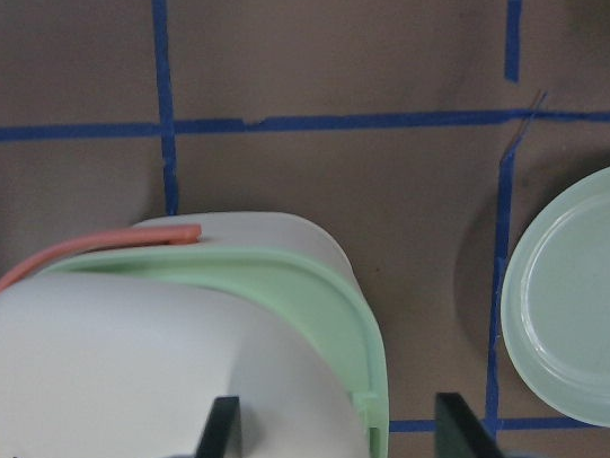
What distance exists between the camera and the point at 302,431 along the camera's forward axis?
6.94 inches

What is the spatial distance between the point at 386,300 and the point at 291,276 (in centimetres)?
18.5

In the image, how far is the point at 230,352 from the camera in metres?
0.184

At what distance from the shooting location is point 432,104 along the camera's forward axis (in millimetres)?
370

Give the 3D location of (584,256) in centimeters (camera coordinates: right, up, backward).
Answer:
(20.5, -2.0, -38.2)

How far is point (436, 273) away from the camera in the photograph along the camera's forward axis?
0.395m

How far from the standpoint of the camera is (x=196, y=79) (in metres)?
0.369

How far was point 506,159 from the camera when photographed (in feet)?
1.238

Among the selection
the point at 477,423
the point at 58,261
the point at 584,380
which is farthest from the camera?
the point at 584,380

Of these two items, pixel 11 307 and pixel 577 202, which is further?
pixel 577 202

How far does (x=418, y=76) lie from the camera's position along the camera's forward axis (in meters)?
0.366

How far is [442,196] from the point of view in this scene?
15.10 inches

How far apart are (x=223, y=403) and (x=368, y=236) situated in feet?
0.842

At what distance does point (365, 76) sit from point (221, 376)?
25.5 cm

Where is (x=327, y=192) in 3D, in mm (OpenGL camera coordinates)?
(17, 27, -384)

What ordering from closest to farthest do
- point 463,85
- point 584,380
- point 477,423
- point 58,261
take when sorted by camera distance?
point 477,423
point 58,261
point 463,85
point 584,380

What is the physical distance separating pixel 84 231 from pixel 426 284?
0.863ft

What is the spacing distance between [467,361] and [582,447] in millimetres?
124

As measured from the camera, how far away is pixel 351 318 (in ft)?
0.780

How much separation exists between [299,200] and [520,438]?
0.264 metres

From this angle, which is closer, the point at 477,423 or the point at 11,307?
the point at 477,423

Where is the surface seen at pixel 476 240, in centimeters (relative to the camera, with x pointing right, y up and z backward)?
(12.8, -0.9, -39.0)

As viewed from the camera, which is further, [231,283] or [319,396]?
[231,283]
